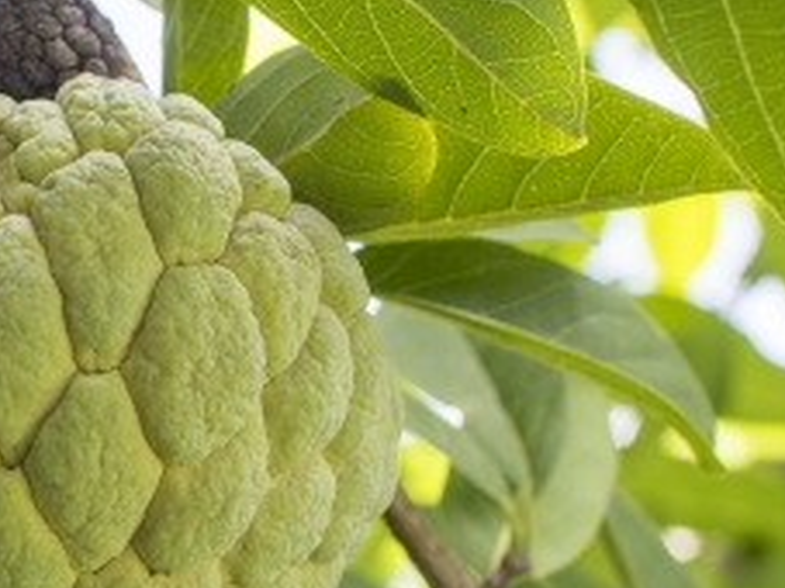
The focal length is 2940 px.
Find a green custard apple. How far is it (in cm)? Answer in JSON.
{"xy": [70, 409], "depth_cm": 36.2}
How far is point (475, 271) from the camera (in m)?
0.43
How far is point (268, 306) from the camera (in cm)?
37.4
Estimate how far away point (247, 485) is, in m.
0.37
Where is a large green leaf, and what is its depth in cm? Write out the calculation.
Position in the image: (451, 167)
Edge pixels: (229, 133), (741, 181)
Apparent size = sqrt((741 - 229)**2 + (181 - 133)**2) = 514 px
True size ~ 7.1 cm
Distance from the camera = focal length * true size / apparent size = 2940 * 7.1 / 514 = 40.6 cm
